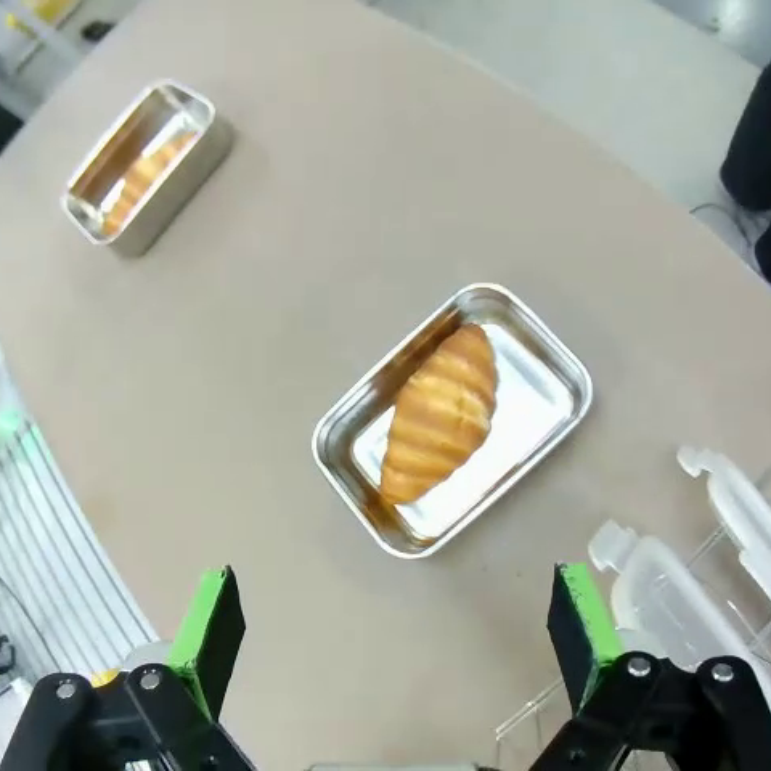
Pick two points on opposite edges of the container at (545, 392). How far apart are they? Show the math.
Physical span ≈ 19.8 cm
Edges: (352, 508), (550, 329)
Span in pixels = √((550 − 352)² + (508 − 329)²) = 267 px
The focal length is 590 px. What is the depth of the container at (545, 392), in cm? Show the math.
Distance = focal length × physical span ÷ span in pixels = 590 × 19.8 ÷ 267 = 43.8 cm
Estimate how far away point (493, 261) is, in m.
0.449
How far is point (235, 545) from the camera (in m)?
0.522
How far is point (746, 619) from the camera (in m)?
0.319
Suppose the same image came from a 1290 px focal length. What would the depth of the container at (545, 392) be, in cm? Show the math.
Distance = focal length × physical span ÷ span in pixels = 1290 × 19.8 ÷ 267 = 95.7 cm
